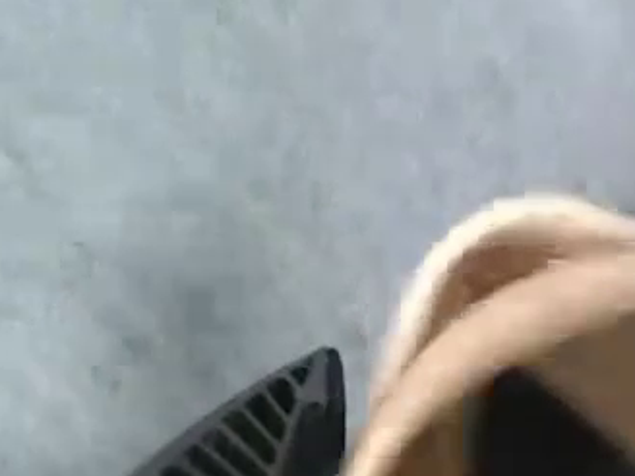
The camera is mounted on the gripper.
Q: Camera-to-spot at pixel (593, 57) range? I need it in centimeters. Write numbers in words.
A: Twenty-eight centimetres.
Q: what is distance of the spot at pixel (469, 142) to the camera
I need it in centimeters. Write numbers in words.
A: Twenty-nine centimetres.
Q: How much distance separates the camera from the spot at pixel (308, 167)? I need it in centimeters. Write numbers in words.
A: Thirty centimetres.
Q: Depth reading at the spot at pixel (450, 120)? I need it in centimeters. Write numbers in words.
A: Twenty-nine centimetres.
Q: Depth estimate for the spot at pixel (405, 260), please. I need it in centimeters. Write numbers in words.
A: Twenty-eight centimetres.
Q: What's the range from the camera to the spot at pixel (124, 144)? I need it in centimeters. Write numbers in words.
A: Thirty-one centimetres.
